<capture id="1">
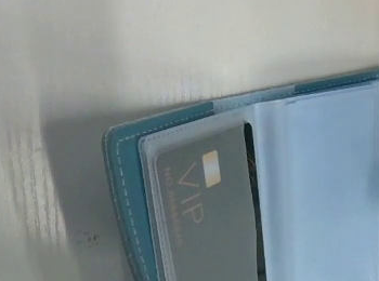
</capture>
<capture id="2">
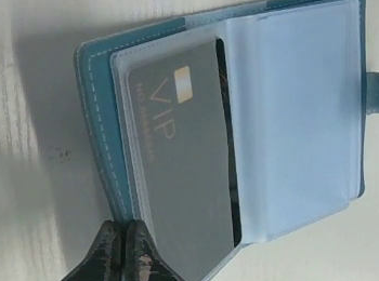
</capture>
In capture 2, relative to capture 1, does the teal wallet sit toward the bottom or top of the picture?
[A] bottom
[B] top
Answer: B
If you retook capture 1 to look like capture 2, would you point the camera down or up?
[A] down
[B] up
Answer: A
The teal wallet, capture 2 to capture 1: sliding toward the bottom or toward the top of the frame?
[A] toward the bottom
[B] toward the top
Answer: A
